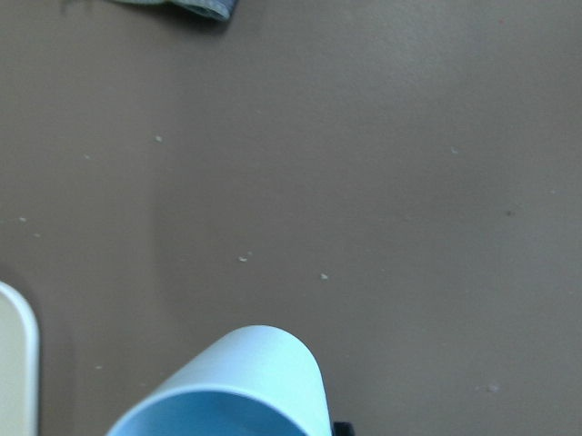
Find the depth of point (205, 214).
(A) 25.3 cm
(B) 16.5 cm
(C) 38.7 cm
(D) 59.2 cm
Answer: A
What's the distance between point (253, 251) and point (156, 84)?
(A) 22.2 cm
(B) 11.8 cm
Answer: B
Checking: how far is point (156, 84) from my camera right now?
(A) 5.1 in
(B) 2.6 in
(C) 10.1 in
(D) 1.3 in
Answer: C
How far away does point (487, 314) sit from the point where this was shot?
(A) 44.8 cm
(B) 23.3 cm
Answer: B
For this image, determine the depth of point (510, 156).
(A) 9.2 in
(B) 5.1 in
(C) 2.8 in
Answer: A
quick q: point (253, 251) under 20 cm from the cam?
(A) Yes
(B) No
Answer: B
